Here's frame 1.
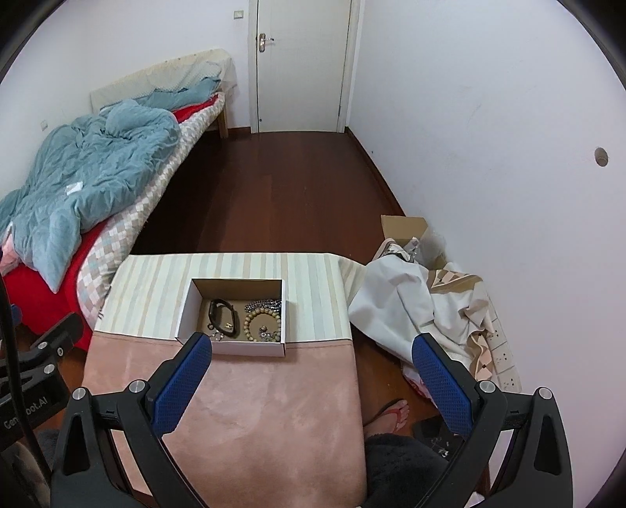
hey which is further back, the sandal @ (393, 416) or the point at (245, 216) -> the point at (245, 216)
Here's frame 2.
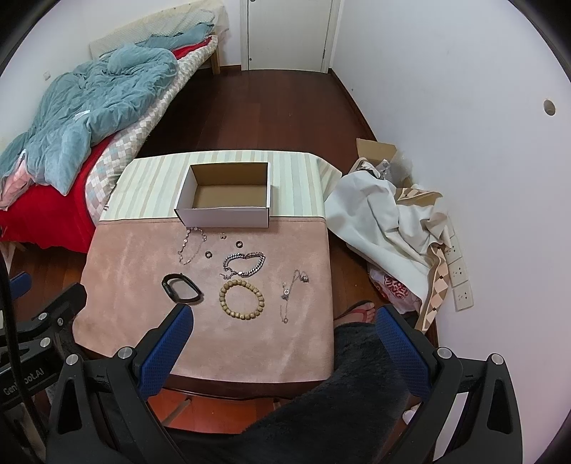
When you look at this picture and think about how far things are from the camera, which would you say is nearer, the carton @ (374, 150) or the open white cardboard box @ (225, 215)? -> the open white cardboard box
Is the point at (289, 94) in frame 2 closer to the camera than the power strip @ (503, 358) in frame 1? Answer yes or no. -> no
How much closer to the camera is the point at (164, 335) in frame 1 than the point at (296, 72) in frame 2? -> 144.0 cm
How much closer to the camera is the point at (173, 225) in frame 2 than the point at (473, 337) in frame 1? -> 19.4 cm
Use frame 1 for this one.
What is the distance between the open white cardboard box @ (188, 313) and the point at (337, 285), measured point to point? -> 30.6 cm
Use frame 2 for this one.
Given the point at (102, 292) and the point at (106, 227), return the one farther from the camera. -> the point at (106, 227)
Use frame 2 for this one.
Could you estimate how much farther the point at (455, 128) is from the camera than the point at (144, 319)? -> 19.6 cm
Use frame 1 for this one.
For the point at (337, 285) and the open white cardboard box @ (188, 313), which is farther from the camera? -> the point at (337, 285)
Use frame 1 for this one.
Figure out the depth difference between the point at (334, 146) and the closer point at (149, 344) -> 160.3 cm
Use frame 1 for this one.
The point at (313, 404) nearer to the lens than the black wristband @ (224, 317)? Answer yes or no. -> yes
